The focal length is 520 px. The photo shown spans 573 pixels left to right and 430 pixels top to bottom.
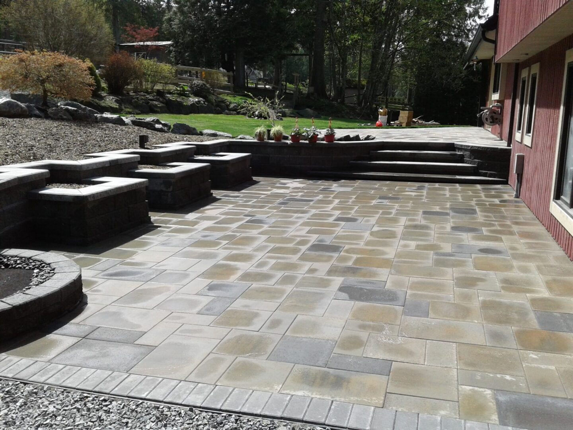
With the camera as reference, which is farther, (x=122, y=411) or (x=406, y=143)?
(x=406, y=143)

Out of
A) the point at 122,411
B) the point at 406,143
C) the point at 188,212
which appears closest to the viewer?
the point at 122,411

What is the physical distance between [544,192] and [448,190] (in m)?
2.77

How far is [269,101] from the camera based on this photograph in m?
12.9

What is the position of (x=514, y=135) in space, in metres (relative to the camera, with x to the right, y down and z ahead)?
(4.44, -1.55, 10.13)

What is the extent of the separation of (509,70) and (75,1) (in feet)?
63.8

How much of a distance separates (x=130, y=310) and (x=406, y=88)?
38.0 meters

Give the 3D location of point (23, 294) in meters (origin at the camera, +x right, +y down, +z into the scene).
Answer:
(-1.82, 0.55, 3.60)

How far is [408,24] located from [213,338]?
87.2ft

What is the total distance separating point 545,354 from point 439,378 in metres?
0.82

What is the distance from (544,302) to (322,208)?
4.15 metres

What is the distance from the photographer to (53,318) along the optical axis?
3.75m

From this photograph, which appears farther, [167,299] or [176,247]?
[176,247]

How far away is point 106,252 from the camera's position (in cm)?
546

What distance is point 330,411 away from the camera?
2.67 metres

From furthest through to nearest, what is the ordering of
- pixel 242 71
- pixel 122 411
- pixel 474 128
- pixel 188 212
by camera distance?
pixel 242 71, pixel 474 128, pixel 188 212, pixel 122 411

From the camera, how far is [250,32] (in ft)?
102

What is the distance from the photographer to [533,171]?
7.66m

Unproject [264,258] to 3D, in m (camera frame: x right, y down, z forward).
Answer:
(-0.22, 0.45, 5.34)

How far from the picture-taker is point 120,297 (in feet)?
13.9

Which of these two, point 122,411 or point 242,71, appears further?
point 242,71

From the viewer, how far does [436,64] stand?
26438 millimetres

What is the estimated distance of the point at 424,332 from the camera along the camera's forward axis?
3635mm
